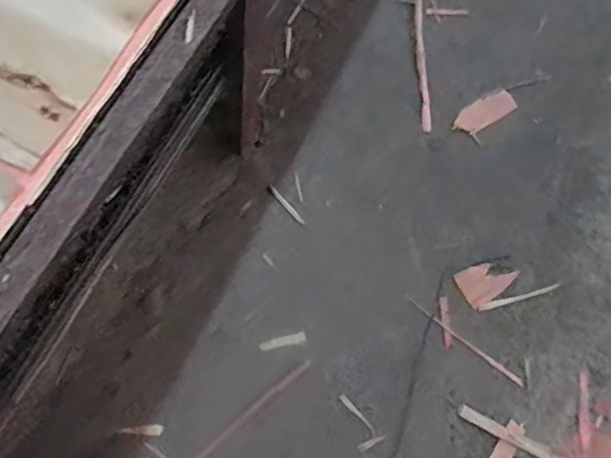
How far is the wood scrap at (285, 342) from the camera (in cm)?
146.7
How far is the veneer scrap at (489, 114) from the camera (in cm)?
175.1
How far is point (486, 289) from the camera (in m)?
1.577
